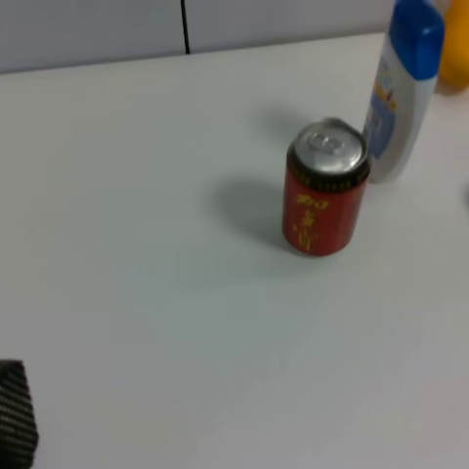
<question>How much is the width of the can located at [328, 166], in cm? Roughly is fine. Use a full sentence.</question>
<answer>The physical width of the can located at [328, 166] comes out to 6 cm.</answer>
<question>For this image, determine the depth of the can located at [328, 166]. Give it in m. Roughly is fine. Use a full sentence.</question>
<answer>The range from the camera to the can located at [328, 166] is 0.44 m.</answer>
